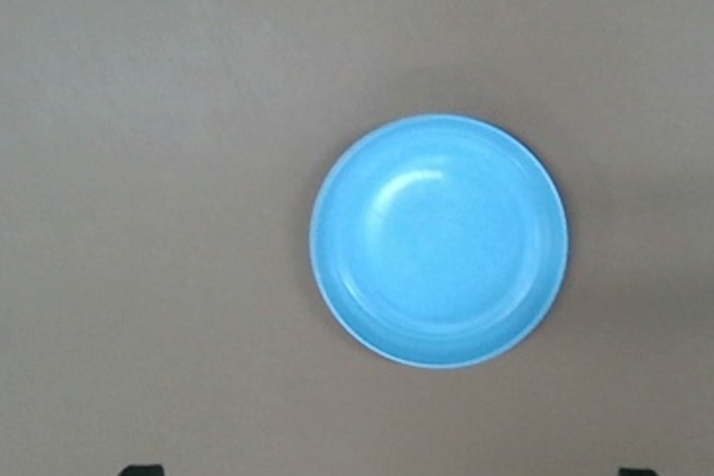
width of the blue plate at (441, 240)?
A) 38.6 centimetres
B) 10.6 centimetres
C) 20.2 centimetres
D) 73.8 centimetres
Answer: C)
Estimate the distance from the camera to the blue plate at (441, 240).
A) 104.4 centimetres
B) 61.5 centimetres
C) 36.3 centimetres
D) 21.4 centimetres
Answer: B)
